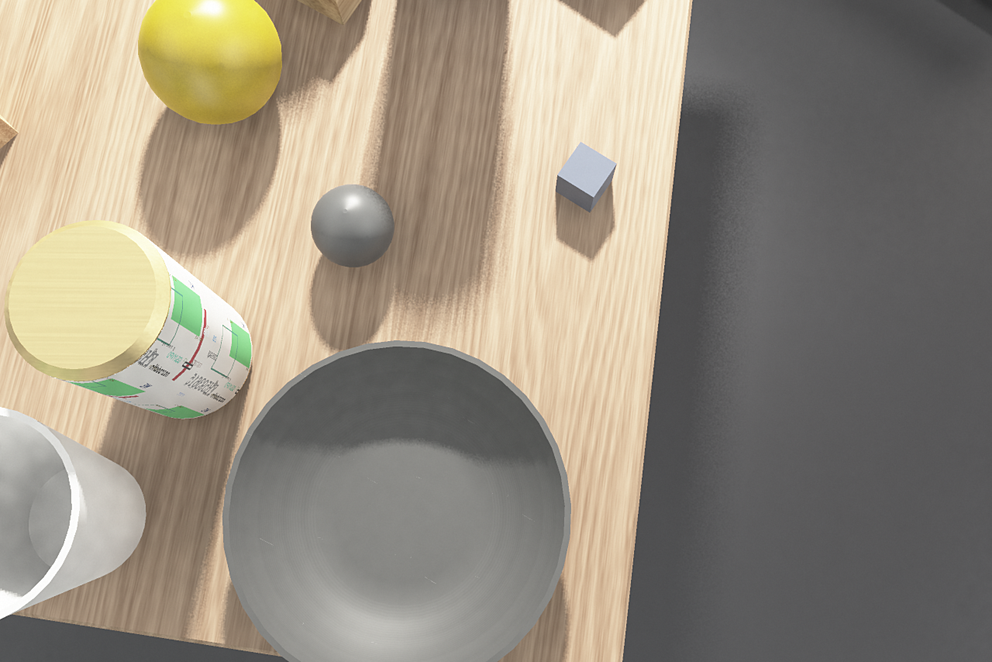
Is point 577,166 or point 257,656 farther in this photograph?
point 257,656

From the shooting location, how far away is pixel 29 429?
381 millimetres

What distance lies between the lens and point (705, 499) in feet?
4.324

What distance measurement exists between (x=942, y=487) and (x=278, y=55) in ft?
3.993

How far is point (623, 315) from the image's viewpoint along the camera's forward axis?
465 mm

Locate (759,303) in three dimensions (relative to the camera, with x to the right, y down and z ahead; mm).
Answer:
(414, -43, 1384)

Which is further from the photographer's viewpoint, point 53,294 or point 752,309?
point 752,309

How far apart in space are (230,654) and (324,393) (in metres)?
0.997

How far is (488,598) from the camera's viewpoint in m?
0.422

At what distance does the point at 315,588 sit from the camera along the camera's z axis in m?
0.427

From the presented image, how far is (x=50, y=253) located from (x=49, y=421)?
0.474ft

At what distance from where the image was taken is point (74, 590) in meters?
0.438

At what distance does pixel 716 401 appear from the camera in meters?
1.351

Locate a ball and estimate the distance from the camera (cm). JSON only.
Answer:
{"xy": [210, 57], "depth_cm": 43.1}

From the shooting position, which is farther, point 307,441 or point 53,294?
point 307,441

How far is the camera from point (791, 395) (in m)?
1.351

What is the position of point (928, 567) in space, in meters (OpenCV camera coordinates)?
(0.632, 0.345, 1.291)

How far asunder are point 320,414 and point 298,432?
0.014 meters
